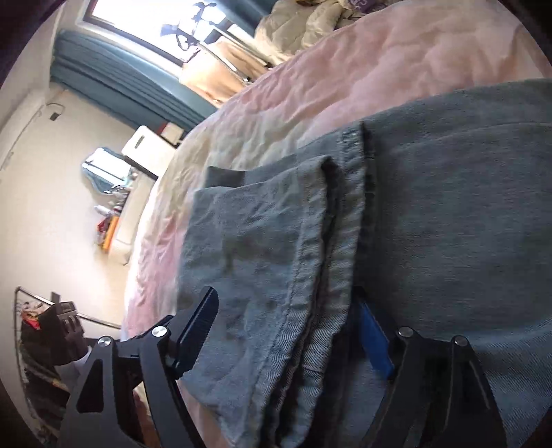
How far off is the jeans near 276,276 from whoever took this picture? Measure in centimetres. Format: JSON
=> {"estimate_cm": 12.6}
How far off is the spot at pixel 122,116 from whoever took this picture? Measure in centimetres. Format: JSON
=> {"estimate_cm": 131.5}
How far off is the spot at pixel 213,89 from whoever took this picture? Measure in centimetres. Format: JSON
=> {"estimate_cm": 96.5}
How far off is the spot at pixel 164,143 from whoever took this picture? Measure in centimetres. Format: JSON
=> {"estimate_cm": 117.1}
